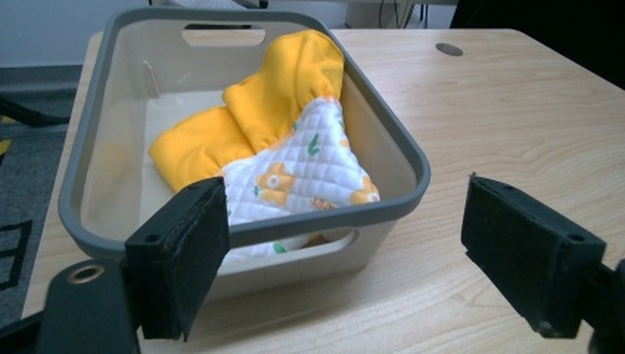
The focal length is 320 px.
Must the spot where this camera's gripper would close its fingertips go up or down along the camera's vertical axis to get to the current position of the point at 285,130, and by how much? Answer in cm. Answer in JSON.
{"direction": "up", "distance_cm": 4.2}

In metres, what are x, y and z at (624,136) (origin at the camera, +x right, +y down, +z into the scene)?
(0.422, -0.054, 0.428)

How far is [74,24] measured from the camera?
47.65 inches

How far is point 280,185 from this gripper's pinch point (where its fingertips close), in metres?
0.11

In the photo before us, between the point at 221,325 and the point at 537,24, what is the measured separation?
1.48m

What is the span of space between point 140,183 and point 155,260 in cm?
22.4

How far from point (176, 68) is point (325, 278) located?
0.864 ft

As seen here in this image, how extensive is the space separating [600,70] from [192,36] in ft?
4.19

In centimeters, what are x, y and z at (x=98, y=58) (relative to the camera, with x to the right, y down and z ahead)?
(-15.3, -8.5, 22.7)

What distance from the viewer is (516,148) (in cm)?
37.3

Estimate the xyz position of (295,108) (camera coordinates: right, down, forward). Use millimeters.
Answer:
(-11, -50, 234)

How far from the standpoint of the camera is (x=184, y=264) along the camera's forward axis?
2.73 inches

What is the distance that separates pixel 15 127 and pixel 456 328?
1.47 metres

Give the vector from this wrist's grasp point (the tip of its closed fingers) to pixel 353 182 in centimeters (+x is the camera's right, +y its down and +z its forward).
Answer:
(1.4, -0.3, 7.8)

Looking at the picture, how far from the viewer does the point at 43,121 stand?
1.11 m

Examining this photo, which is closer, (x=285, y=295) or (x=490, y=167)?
(x=285, y=295)

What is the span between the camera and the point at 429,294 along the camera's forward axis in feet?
0.75

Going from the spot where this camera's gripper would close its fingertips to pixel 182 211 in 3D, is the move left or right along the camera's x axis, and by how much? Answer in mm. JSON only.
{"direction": "left", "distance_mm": 41}

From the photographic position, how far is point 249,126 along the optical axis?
0.25 meters

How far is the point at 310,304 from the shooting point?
0.700ft

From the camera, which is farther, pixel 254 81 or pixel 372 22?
pixel 372 22

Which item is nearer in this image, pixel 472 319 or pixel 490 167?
pixel 472 319

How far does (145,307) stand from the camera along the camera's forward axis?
0.215 feet

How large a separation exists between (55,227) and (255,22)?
10.04 inches

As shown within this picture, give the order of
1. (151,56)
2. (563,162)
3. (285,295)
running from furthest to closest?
(563,162) > (151,56) > (285,295)

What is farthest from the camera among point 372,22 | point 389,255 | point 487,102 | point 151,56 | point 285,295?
point 372,22

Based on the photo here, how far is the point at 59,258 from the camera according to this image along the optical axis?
212 millimetres
